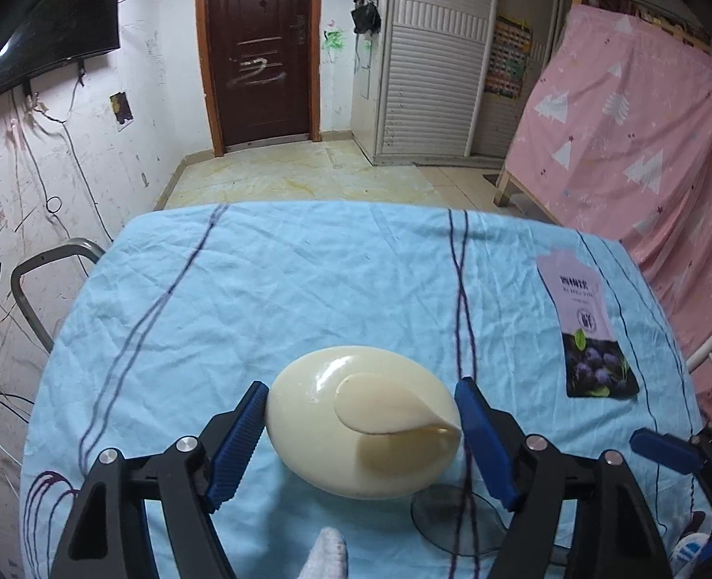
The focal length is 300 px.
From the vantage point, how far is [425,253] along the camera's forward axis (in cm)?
21.3

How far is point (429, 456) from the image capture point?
89mm

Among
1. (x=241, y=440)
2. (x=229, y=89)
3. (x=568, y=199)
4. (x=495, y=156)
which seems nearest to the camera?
(x=241, y=440)

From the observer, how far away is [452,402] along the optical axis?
0.323ft

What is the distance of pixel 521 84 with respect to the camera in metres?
1.592

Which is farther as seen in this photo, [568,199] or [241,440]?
[568,199]

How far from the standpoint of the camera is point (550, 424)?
0.128m

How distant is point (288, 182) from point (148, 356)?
5.899 feet

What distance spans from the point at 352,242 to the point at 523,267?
5.44 inches

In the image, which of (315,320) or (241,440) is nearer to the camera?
(241,440)

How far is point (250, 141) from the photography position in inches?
85.40

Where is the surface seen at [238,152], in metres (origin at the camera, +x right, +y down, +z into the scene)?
(-0.987, -1.164, 2.159)

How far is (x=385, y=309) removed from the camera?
0.584ft

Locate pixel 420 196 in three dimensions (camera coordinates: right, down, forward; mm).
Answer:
(386, -571, 1711)

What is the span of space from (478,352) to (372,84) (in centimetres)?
198.6

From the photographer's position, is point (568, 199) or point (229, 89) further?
point (229, 89)

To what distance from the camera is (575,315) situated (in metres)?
0.180

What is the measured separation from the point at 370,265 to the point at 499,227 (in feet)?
0.425

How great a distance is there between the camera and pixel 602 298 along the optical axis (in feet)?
0.635

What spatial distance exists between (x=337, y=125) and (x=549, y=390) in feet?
8.475

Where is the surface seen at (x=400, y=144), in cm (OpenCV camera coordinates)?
(30.6, -101.5, 187.7)

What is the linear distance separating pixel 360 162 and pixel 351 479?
84.89 inches

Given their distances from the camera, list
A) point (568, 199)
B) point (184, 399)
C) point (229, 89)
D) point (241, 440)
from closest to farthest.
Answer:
point (241, 440), point (184, 399), point (568, 199), point (229, 89)
